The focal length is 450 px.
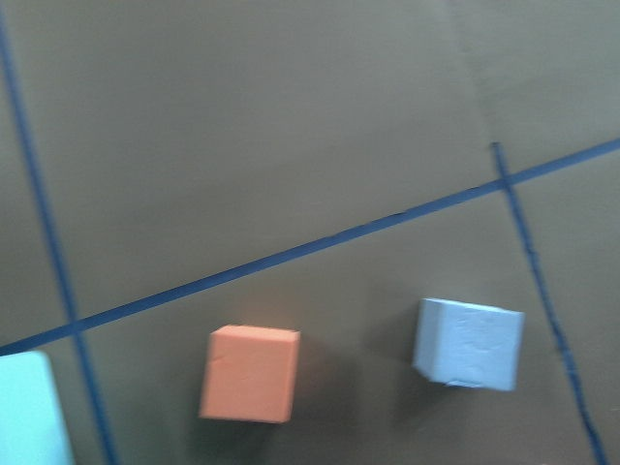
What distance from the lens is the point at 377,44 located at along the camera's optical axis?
419 millimetres

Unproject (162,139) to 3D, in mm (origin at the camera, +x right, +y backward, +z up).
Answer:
(-134, -407, 87)

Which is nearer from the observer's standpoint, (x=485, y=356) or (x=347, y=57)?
(x=485, y=356)

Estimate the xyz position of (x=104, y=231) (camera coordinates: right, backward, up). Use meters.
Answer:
(-0.183, -0.399, 0.004)

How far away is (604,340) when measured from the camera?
40.2 cm

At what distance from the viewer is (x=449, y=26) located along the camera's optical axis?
42.2cm

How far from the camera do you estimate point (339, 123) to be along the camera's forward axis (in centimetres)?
41.2

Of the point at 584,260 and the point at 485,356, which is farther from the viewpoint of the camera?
the point at 584,260

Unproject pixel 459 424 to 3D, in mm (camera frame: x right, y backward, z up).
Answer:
(130, -393, -166)

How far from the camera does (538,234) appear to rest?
0.41 m

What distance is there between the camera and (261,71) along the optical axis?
0.41m

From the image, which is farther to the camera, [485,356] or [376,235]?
[376,235]

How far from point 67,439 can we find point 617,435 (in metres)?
0.48

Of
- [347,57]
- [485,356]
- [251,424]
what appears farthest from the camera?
[347,57]

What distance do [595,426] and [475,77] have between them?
332 mm

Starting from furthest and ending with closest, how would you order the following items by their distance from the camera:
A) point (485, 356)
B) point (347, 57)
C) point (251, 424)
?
point (347, 57) → point (251, 424) → point (485, 356)

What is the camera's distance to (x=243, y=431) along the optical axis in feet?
1.27

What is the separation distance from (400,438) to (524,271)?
184 millimetres

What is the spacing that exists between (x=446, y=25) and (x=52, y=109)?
369 mm

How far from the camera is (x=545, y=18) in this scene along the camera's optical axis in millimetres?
425

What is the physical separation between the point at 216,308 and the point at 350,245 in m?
0.13

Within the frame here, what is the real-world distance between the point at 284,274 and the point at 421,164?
0.16m

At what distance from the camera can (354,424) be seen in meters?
0.39
